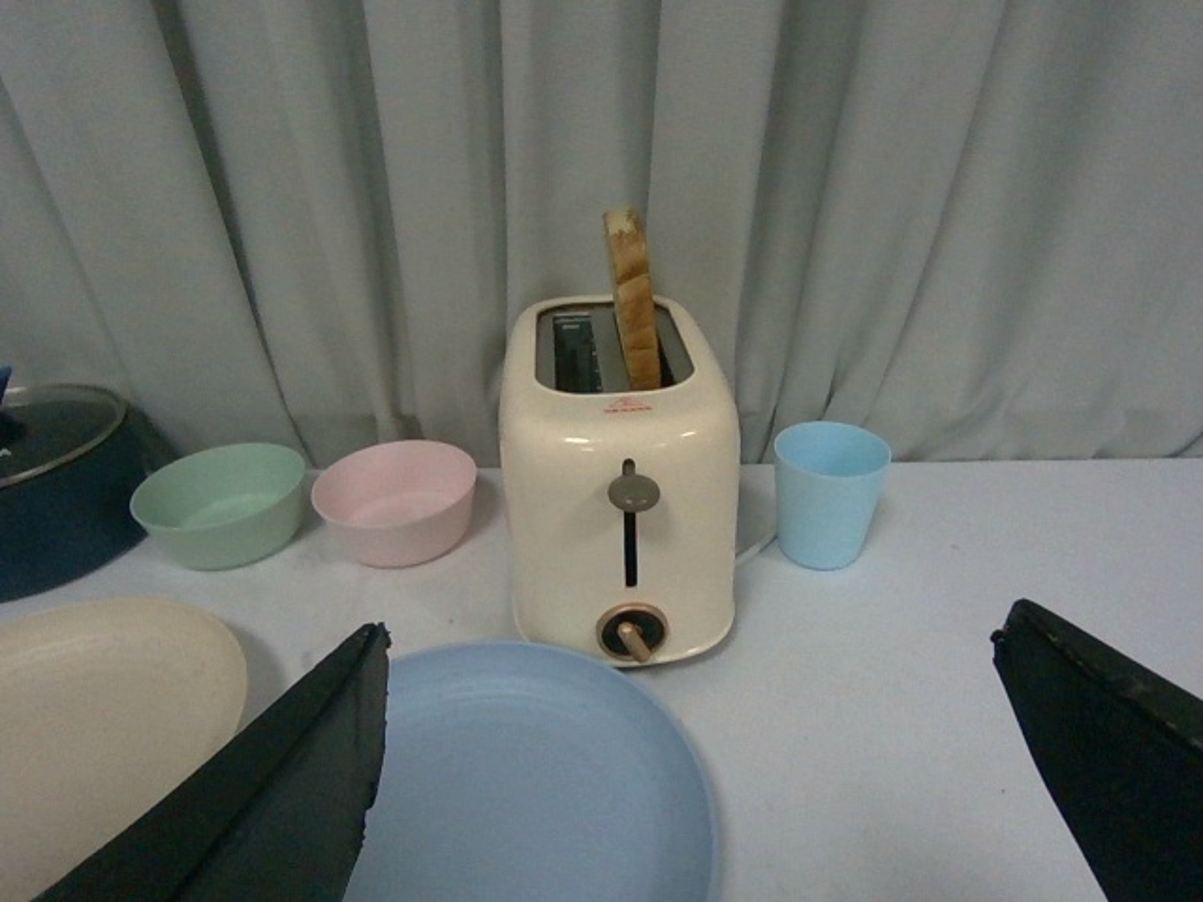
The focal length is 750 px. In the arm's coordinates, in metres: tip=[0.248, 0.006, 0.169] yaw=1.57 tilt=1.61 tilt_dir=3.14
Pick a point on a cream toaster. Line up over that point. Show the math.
Cream toaster: pixel (621, 487)
Spot straight below the gripper: below the picture
Offset right in the picture ≈ -0.003 m
Offset up in the picture ≈ 0.233 m
Picture right, in the arm's axes = (cos(yaw), sin(yaw)) = (cos(1.57), sin(1.57)) = (0.001, 1.000)
Picture up, in the arm's axes = (-sin(yaw), cos(yaw)) = (-1.000, 0.001)
Move = offset right × picture right + offset up × picture up = -0.003 × (0.001, 1.000) + 0.233 × (-1.000, 0.001) = (-0.233, -0.003) m
Goal = tip + move = (0.248, 0.006) + (-0.233, -0.003) = (0.015, 0.003) m
Distance to move = √((-0.233)² + (-0.003)²) = 0.233 m
Lined up before moving (within 0.02 m)? 0.233 ≥ 0.02, so no
